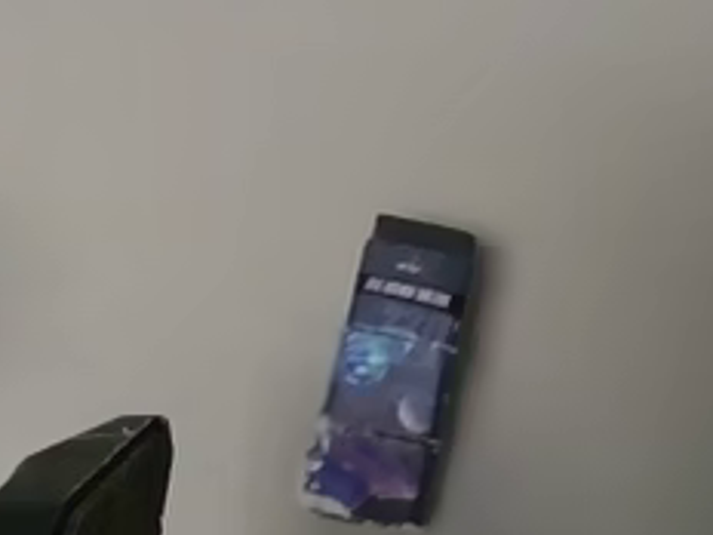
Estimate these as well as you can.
Measured end to end, the small block is approximately 4.2 centimetres.
The camera is separated from the small block by 16.6 centimetres.
Measured across, the small block comes to 1.8 centimetres.
